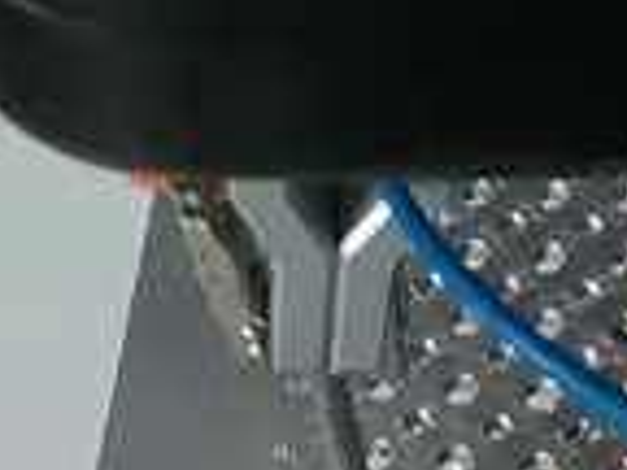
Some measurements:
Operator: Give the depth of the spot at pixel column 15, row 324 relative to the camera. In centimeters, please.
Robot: Roughly 36.7 cm.
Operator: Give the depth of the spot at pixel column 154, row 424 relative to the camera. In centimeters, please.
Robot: Roughly 34.4 cm.
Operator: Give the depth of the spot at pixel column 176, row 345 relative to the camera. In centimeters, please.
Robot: Roughly 35.6 cm.
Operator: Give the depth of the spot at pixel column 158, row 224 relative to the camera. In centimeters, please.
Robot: Roughly 37.7 cm.
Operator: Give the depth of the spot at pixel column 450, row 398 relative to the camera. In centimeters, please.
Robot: Roughly 34.4 cm.
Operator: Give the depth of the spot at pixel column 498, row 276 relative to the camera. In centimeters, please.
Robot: Roughly 35.4 cm.
